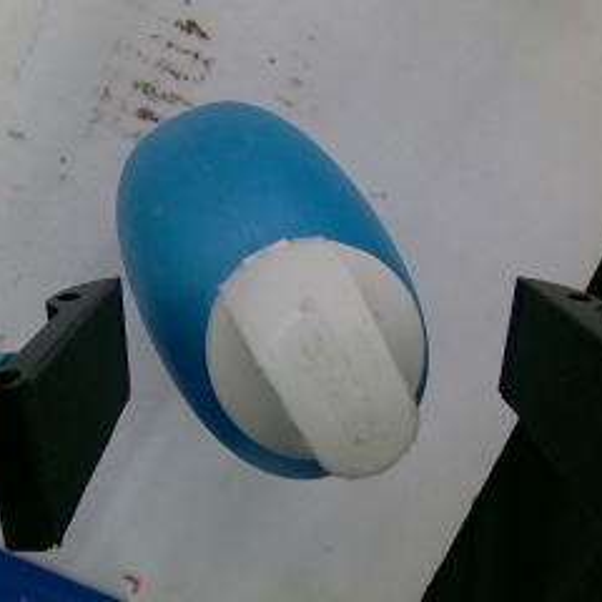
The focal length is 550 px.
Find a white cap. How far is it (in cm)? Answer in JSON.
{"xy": [314, 332], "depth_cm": 7.3}
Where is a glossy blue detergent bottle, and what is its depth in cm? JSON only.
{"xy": [274, 292], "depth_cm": 7.6}
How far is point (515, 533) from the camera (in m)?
0.302
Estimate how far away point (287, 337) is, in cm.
7.3
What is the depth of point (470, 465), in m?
0.289
